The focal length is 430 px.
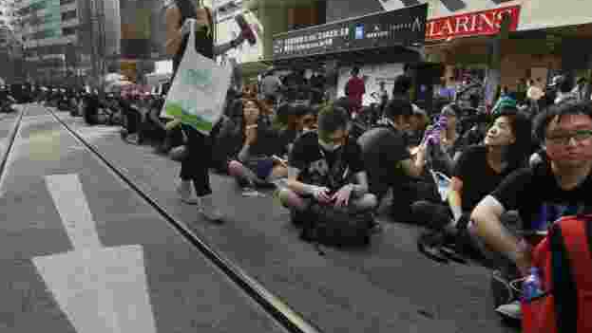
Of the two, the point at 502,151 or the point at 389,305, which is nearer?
the point at 389,305

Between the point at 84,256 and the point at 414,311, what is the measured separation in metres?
2.54

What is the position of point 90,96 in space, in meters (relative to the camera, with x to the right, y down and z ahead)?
(-7.49, -2.54, 15.84)

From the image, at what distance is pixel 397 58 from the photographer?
15531 millimetres

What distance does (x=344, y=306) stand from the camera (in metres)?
2.68

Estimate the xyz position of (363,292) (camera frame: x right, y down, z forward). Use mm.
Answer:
(457, 860, 2904)

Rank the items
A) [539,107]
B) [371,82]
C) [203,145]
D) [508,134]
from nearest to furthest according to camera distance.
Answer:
[508,134] → [203,145] → [539,107] → [371,82]

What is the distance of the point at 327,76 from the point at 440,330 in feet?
45.8

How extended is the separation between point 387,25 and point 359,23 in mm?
1577

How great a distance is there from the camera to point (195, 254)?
3486 millimetres

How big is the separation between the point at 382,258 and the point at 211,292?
1499 millimetres

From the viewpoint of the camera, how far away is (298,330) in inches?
91.3

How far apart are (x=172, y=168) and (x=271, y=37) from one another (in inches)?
993

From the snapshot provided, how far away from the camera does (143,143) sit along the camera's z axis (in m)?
10.4

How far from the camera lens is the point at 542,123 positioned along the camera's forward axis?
2.48 meters

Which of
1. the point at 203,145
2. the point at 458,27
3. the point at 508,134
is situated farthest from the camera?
the point at 458,27

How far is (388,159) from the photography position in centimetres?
469

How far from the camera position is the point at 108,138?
1144 centimetres

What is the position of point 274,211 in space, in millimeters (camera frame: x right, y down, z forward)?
(-256, 525, 5009)

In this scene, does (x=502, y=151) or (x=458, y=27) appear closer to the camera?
(x=502, y=151)

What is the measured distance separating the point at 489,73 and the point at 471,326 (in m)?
9.93

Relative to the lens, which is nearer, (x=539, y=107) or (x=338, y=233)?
(x=338, y=233)

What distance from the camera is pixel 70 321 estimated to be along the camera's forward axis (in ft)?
7.92
